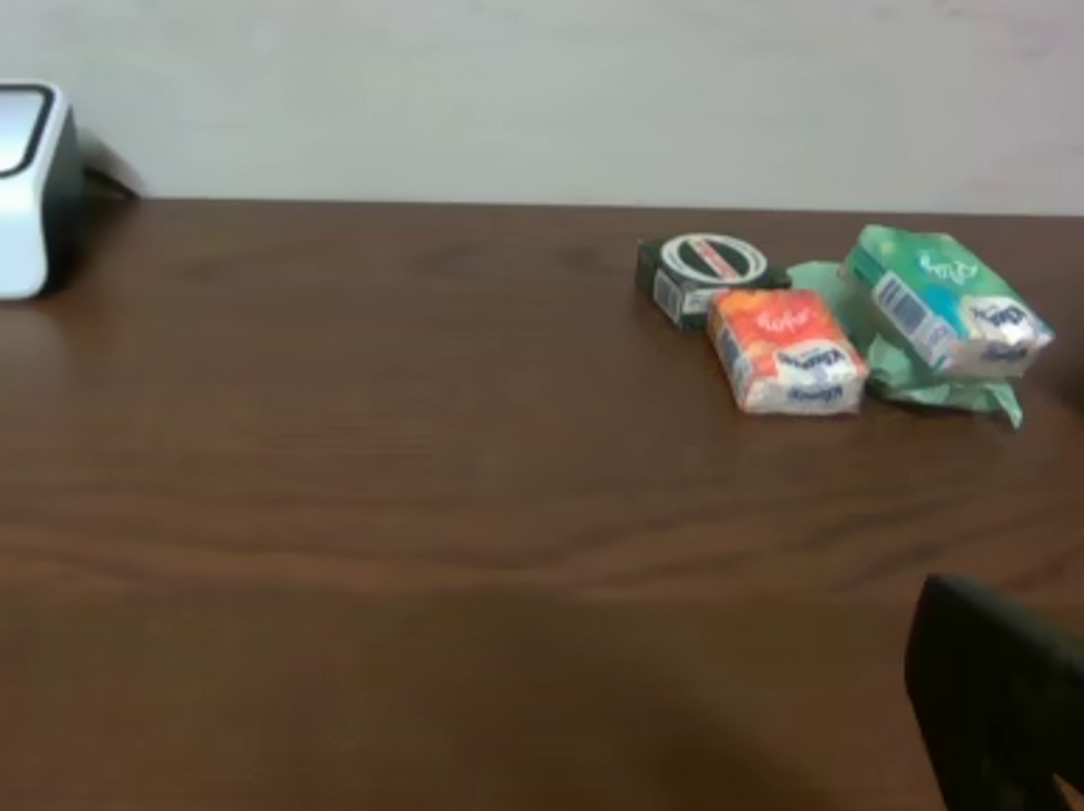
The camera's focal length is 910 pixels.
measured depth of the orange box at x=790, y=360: 0.410m
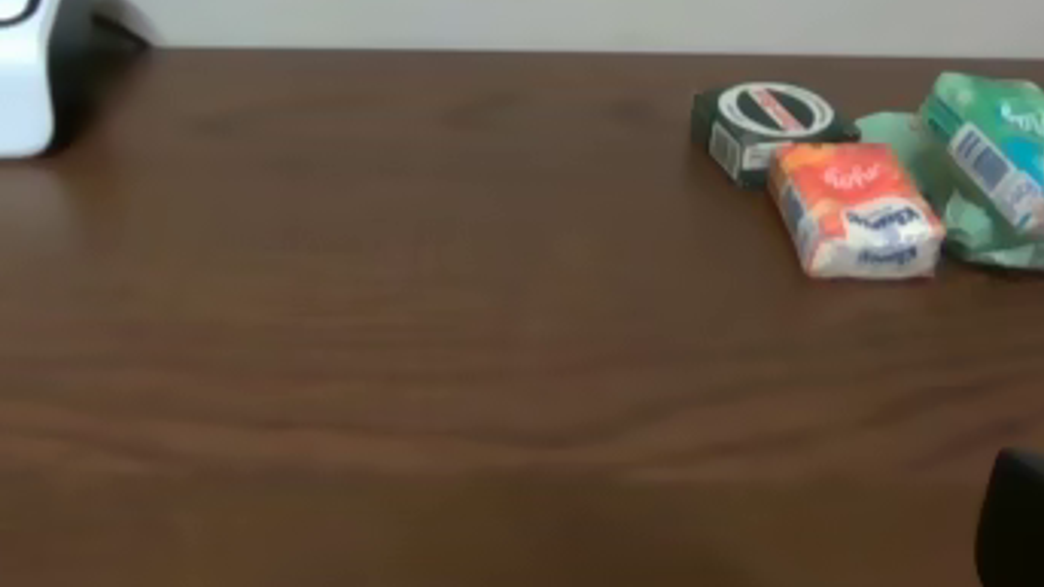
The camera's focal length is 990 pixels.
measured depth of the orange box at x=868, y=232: 0.405m
